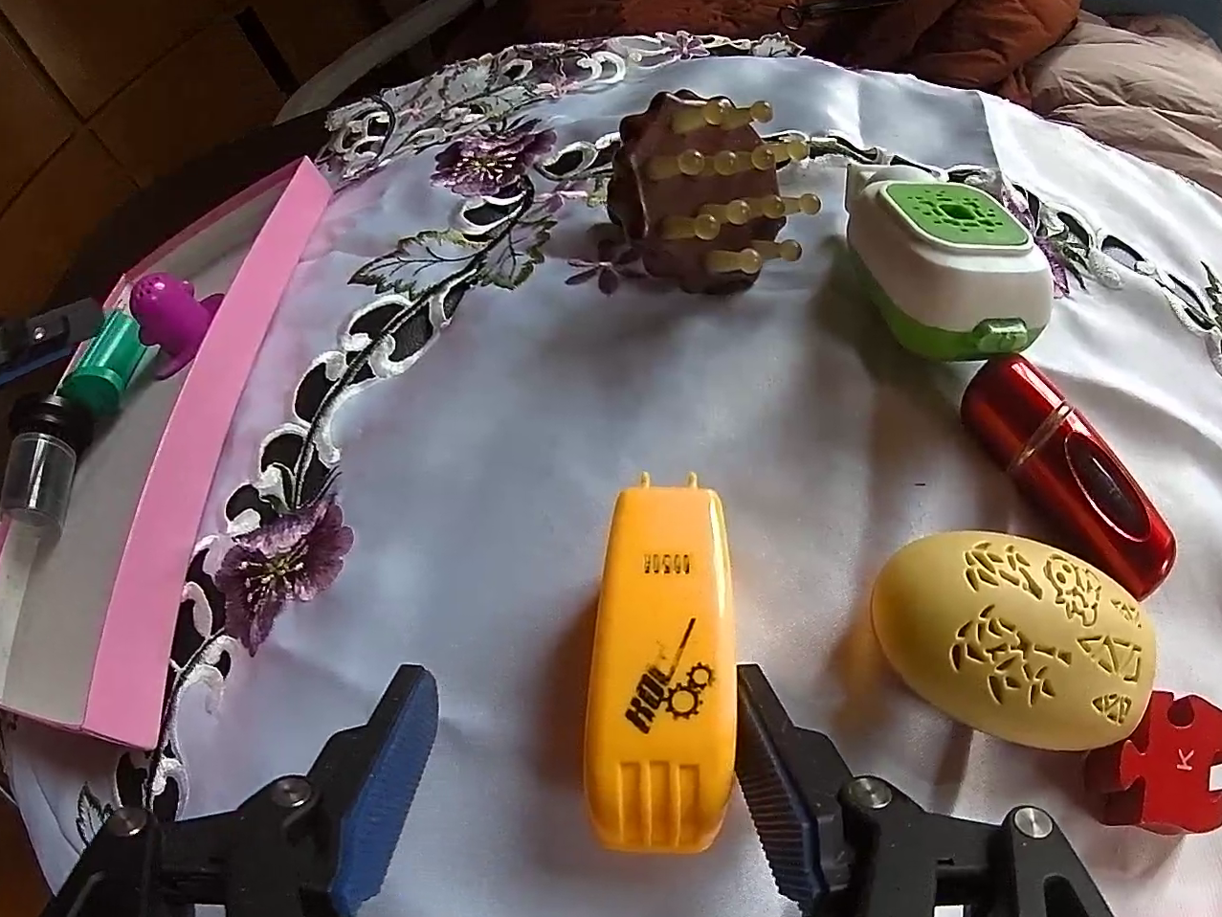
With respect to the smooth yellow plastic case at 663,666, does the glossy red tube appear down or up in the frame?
up
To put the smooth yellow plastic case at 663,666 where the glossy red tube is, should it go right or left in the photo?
right
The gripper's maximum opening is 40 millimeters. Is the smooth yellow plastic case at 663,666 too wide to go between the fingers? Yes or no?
no
